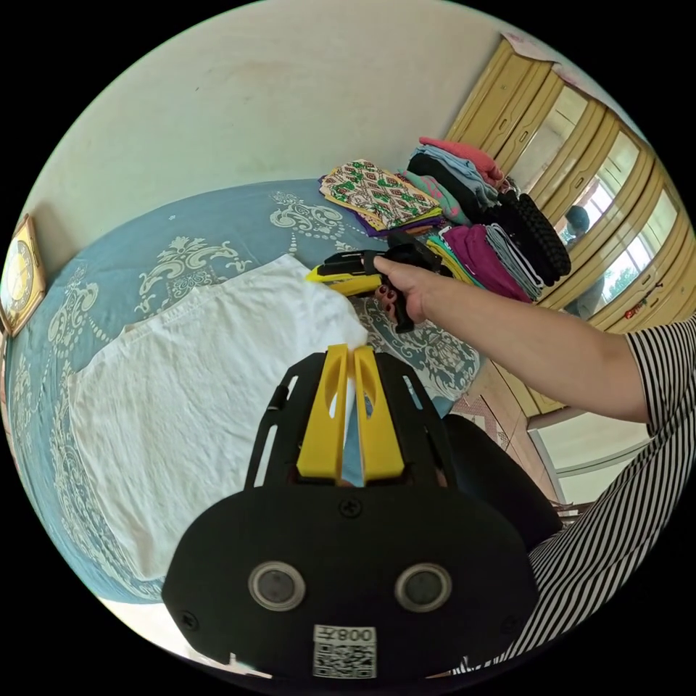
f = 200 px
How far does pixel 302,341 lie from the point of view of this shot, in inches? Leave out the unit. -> 16.4
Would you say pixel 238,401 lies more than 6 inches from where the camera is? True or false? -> True.
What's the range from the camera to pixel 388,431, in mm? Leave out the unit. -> 73
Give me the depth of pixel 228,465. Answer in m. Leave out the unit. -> 0.270
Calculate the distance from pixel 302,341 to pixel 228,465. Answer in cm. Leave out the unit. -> 27.6
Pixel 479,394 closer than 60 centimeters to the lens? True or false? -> False.
